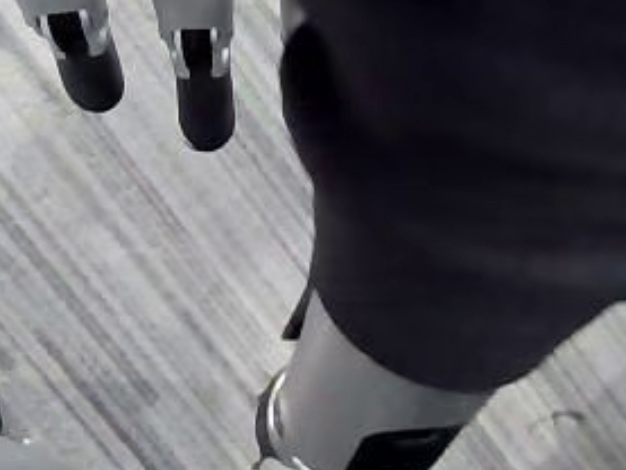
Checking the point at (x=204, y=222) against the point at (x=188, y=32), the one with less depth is the point at (x=188, y=32).
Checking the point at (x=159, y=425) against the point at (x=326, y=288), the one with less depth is the point at (x=326, y=288).
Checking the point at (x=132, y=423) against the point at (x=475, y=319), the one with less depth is the point at (x=475, y=319).
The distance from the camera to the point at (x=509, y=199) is 6.3cm.
